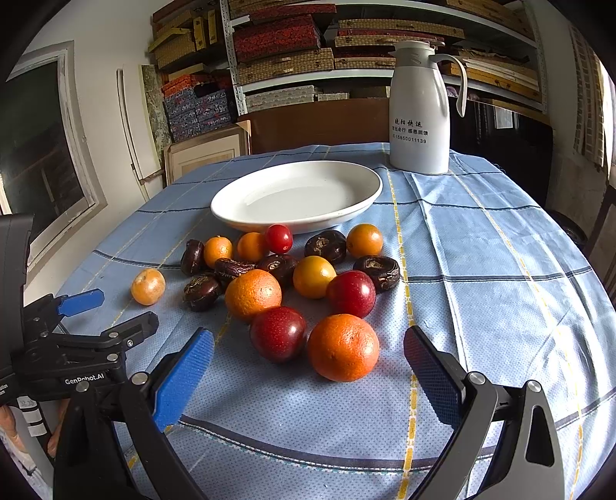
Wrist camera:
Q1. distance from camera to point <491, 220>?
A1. 27.3 centimetres from the camera.

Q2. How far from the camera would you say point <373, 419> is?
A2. It's 11.9 centimetres away.

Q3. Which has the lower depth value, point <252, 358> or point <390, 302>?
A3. Point <252, 358> is nearer.

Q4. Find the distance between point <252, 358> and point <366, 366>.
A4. I get 8.7 centimetres.

